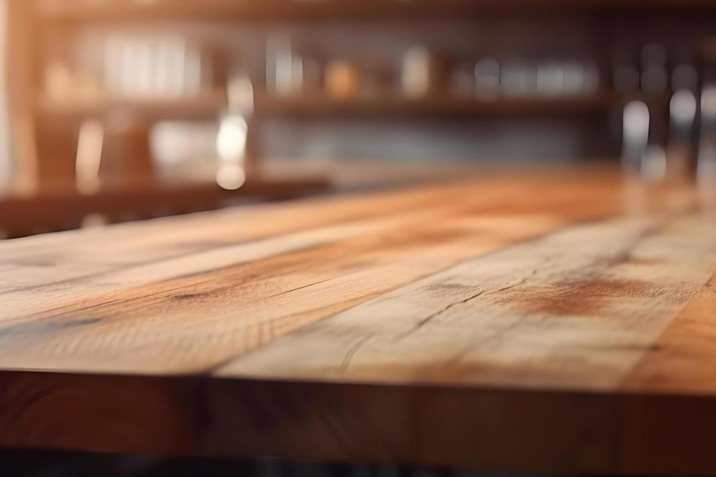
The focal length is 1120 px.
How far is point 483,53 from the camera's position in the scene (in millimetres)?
5381

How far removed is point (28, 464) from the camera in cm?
191

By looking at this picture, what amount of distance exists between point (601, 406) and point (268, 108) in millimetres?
5070

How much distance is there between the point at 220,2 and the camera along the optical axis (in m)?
5.46

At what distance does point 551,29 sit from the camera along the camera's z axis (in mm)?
5265

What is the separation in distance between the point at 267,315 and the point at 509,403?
0.24m

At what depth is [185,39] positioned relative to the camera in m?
5.76

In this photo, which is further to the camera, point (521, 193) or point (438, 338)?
point (521, 193)

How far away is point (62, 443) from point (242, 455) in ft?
0.29

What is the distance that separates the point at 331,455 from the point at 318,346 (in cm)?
9

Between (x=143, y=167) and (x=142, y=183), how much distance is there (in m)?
0.86

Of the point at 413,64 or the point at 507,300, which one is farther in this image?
the point at 413,64

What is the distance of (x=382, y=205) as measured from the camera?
6.19 ft

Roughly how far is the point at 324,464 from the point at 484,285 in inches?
39.7

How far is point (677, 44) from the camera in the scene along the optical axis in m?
5.13

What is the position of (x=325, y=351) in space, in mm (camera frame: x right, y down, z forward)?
(-17, 60, 597)

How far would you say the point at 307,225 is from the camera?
1.46 m

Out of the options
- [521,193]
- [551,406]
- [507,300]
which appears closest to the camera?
[551,406]

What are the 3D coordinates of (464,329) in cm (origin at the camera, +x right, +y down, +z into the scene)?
(6, 5, 66)

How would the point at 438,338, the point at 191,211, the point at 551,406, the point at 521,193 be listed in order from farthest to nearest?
the point at 191,211
the point at 521,193
the point at 438,338
the point at 551,406

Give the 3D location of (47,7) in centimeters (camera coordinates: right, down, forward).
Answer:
(-161, -120, 579)

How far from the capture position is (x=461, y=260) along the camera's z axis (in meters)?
1.04

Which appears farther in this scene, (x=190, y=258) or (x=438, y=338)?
(x=190, y=258)
